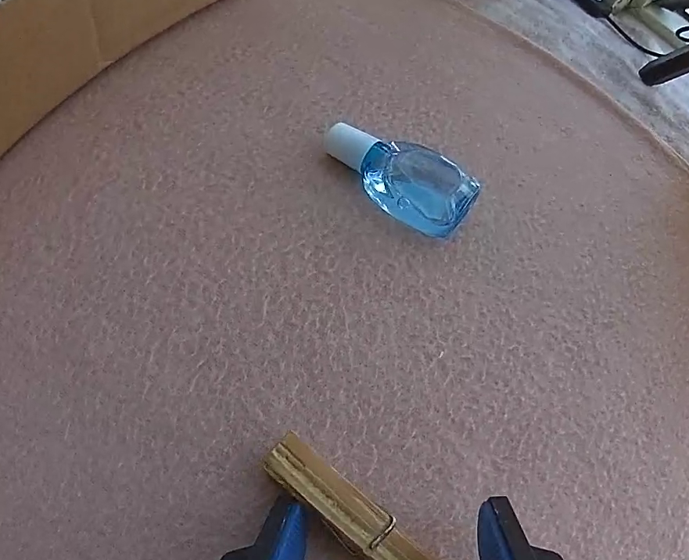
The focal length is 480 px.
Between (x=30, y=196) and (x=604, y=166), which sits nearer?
(x=30, y=196)

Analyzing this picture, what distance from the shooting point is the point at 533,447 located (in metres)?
0.134

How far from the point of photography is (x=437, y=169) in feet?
0.516

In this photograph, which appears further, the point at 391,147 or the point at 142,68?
the point at 142,68

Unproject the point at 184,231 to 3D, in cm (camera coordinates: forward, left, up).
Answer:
(15.1, 5.2, 1.7)

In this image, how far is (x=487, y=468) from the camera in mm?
129

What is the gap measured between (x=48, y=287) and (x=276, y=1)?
0.178 meters

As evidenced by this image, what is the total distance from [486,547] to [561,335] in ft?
0.274

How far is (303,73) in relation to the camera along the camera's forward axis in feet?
0.637

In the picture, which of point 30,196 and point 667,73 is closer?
point 30,196

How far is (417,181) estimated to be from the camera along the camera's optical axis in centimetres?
15.6

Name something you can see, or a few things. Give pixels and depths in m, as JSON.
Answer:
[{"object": "pink felt table", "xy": [545, 349], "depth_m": 0.150}]

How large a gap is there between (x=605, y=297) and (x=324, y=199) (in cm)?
11.0

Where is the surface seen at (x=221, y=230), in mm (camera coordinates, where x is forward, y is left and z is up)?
(153, 40, 17)

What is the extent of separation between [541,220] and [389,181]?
2.51 inches

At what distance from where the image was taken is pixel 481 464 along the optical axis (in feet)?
0.423

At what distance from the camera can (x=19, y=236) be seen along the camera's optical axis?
5.65 inches

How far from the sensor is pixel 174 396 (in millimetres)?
127
